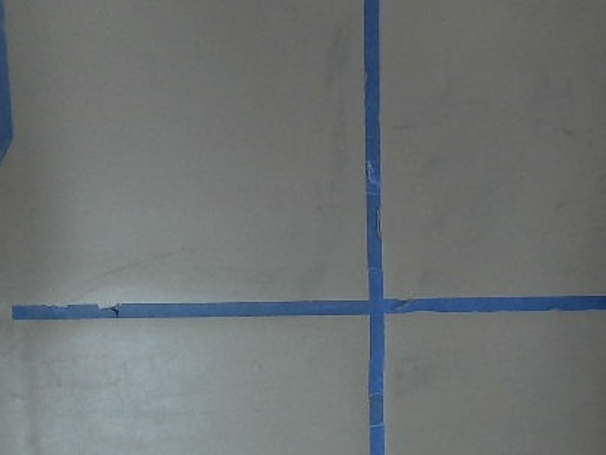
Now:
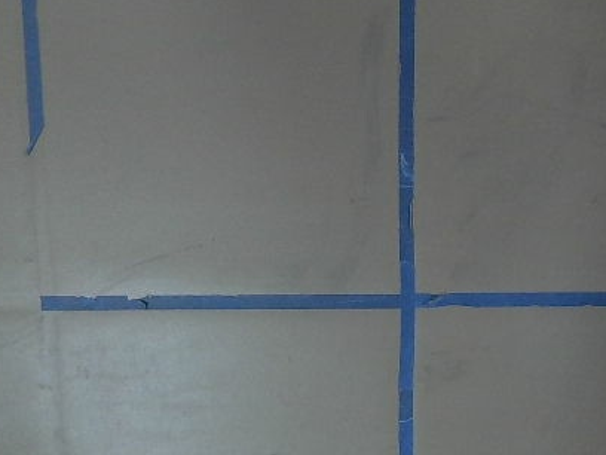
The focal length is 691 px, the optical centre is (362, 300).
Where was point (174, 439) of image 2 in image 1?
[147, 446]
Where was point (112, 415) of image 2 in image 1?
[84, 423]
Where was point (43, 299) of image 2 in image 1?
[15, 309]
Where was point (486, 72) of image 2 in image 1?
[450, 80]
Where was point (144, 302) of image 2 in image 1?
[115, 311]
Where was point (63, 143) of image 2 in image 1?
[32, 154]
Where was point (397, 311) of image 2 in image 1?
[366, 317]
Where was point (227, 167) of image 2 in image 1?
[196, 176]
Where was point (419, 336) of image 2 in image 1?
[389, 342]
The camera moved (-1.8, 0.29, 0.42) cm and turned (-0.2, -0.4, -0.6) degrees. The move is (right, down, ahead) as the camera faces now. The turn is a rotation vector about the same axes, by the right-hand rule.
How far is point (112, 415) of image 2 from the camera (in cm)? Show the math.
Same point in image 1: (84, 423)
Lens distortion: small
Without the rotation = (84, 423) rotated by (0.2, 0.4, 0.6) degrees = (89, 417)
Shift in x = 89 − 112 = -23 px
Pixels from centre = 89 − 362 = -273 px
Depth = (focal length × move right − pixels from centre × move ahead) / shift = (691 × (-1.8) − (-273) × 0.42) / (-23) = (-1243.8 − (-114.66)) / (-23) = -1129.14 / (-23) = 49.1 cm
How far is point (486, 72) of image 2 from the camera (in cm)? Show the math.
Same point in image 1: (450, 80)
Lens distortion: small
Without the rotation = (450, 80) rotated by (0.2, 0.4, 0.6) degrees = (457, 78)
Shift in x = 457 − 486 = -29 px
Pixels from centre = 457 − 362 = 95 px
Depth = (focal length × move right − pixels from centre × move ahead) / shift = (691 × (-1.8) − 95 × 0.42) / (-29) = (-1243.8 − 39.9) / (-29) = -1283.7 / (-29) = 44.3 cm
